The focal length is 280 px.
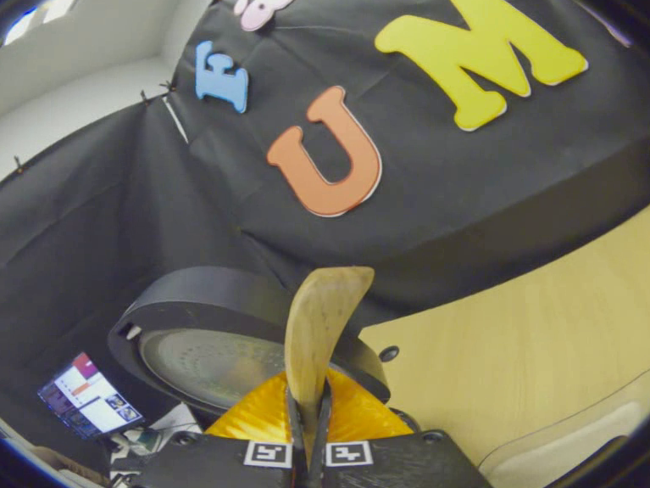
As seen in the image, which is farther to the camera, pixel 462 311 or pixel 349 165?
pixel 349 165

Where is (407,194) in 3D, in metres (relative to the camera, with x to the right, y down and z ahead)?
(0.193, -0.133, 0.628)

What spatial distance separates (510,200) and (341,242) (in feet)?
1.592

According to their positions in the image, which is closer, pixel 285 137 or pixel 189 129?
pixel 285 137

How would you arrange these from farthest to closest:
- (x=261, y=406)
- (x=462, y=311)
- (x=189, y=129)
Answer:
(x=189, y=129)
(x=462, y=311)
(x=261, y=406)

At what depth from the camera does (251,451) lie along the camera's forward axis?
58 millimetres

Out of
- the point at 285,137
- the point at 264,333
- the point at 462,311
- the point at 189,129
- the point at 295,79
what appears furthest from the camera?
the point at 189,129

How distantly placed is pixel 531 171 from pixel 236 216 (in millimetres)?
959

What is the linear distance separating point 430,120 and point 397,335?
1.889 ft

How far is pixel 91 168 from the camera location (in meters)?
0.746

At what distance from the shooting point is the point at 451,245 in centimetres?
61.8

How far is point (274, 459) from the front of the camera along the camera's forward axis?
0.055 m

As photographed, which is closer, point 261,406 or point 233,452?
point 233,452

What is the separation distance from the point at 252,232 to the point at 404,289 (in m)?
0.586

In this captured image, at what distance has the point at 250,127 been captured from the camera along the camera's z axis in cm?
82.6

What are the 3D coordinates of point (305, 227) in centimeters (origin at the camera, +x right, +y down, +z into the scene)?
(-5.9, -6.2, 86.8)

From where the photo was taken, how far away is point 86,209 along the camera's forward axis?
0.716m

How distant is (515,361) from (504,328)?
98 millimetres

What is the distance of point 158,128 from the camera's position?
961mm

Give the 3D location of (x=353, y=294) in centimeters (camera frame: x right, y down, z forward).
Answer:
(1.2, 2.3, 11.0)

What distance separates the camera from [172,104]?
985mm

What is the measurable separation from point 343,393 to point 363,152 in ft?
2.107

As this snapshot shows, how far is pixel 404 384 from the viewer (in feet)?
1.520
